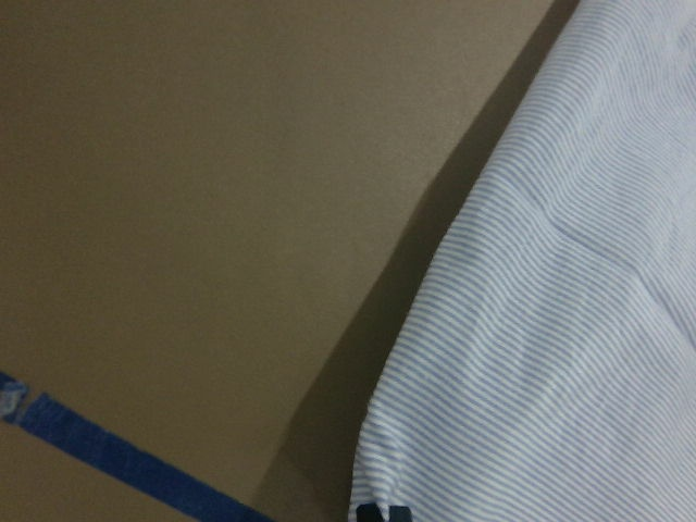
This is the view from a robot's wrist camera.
Euclidean distance the surface at <301, 86> to the surface at <125, 464> = 12.5 centimeters
camera-to-surface at <71, 234> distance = 13.6 centimeters
depth of the surface at <367, 387> = 17.4 centimeters
camera-to-surface at <125, 464> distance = 14.2 centimeters
the surface at <525, 165> depth from viewpoint = 18.6 centimeters
straight-line distance the surface at <191, 187> to the surface at <525, 165> = 11.8 centimeters
depth to the surface at <301, 86> = 16.2 centimeters
sensor-to-surface at <659, 360> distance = 20.8 centimeters
